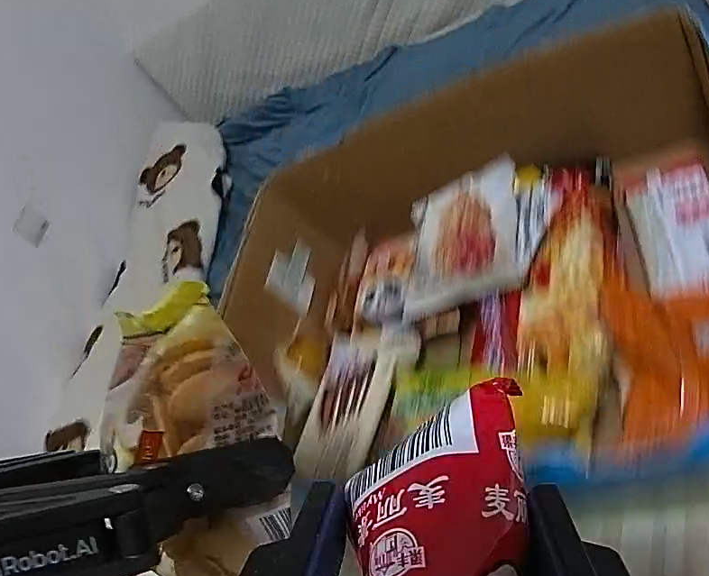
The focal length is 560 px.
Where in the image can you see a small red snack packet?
(446, 546)

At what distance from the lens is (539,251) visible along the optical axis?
12.86 inches

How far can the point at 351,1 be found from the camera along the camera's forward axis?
1543mm

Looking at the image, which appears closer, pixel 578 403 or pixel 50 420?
pixel 578 403

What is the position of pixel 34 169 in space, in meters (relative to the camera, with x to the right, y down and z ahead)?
(-0.878, -0.343, 1.301)

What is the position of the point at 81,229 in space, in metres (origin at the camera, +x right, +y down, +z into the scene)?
(-0.754, -0.178, 1.385)

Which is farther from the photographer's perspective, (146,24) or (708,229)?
(146,24)

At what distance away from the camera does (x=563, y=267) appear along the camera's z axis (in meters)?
0.310

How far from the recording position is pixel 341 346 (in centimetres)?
42.7

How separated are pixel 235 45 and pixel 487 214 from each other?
158.4cm

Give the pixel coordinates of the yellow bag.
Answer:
(194, 375)

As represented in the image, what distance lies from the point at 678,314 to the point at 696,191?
10.2 centimetres

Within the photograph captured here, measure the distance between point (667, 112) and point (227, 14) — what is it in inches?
63.05

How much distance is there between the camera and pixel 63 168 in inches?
54.35

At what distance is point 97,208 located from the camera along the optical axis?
4.749 ft

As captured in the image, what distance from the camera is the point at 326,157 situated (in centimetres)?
42.4

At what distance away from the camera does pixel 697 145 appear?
320 mm

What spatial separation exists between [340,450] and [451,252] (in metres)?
0.150

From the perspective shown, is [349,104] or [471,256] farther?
[349,104]
